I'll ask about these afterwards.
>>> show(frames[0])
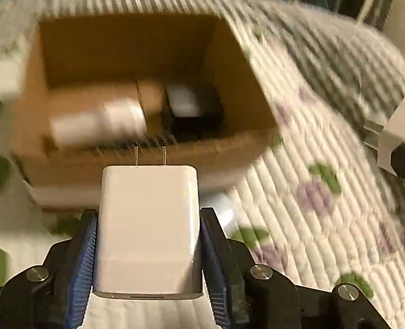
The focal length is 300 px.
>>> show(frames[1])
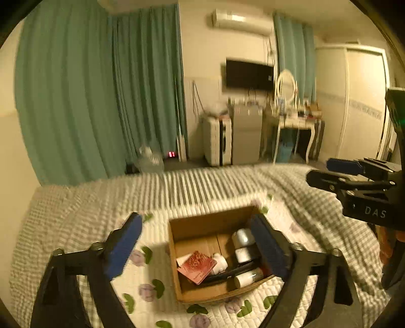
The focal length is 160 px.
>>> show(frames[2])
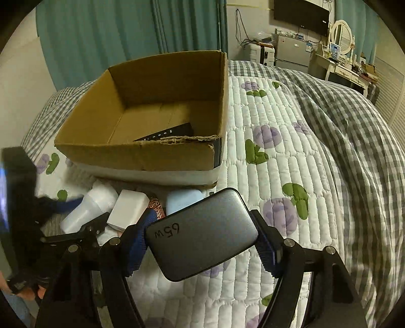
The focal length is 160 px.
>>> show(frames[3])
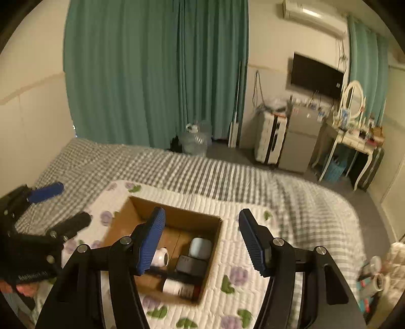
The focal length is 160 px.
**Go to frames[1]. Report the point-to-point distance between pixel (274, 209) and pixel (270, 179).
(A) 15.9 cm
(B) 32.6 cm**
(A)

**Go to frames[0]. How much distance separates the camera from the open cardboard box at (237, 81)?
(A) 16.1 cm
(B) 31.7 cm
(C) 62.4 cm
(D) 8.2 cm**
(B)

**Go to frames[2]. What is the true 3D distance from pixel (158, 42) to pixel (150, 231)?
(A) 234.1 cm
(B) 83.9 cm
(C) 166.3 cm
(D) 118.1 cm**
(A)

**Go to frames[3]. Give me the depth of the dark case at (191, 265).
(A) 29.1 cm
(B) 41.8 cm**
(A)

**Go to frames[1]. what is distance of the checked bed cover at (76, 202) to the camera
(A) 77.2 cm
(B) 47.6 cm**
(B)

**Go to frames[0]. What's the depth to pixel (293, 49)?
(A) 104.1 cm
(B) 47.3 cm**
(B)

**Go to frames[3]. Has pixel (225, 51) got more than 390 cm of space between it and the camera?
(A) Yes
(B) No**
(B)

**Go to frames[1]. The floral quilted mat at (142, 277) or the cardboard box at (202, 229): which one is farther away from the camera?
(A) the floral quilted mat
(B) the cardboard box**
(B)

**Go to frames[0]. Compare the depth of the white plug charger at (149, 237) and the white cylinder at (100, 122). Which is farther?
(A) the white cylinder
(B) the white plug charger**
(A)

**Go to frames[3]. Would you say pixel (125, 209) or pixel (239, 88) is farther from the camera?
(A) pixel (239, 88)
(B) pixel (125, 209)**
(A)

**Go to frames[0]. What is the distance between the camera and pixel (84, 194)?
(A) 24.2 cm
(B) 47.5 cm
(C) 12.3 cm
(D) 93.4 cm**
(A)

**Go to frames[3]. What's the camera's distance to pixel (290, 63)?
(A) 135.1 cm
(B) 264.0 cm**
(A)

